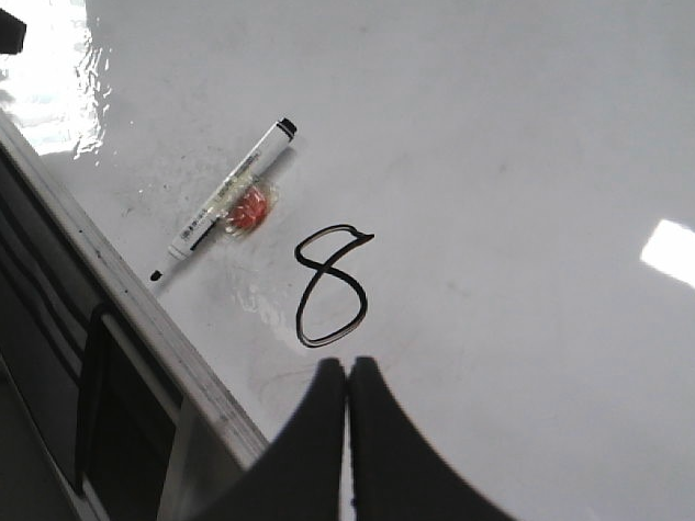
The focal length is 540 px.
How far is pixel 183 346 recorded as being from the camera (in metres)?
0.340

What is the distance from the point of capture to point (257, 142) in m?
0.395

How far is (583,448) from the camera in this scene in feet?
0.805

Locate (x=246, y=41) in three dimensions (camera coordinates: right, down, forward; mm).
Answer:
(-84, -182, 444)

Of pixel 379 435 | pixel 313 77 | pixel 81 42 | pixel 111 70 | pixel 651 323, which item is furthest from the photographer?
pixel 81 42

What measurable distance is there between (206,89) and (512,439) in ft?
1.138

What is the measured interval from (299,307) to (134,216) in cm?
16.6

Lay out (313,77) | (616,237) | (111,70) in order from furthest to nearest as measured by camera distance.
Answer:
(111,70) → (313,77) → (616,237)

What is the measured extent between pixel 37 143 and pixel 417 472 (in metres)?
0.522

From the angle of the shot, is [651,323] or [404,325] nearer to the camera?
[651,323]

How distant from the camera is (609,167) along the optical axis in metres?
0.292

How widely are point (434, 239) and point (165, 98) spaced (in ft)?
0.906

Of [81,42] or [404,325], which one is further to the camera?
[81,42]

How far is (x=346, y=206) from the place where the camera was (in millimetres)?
344

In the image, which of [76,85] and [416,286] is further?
[76,85]

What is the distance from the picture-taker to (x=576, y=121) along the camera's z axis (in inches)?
12.22

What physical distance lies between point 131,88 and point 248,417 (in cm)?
32.1

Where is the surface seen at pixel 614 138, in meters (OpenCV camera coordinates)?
(0.148, -0.068, 0.298)

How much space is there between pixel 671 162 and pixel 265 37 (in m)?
0.312

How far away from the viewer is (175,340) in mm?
343

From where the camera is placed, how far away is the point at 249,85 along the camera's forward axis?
42.3 centimetres

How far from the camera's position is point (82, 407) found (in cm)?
58.8

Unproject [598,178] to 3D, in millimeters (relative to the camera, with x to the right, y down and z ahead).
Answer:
(137, -45, 292)
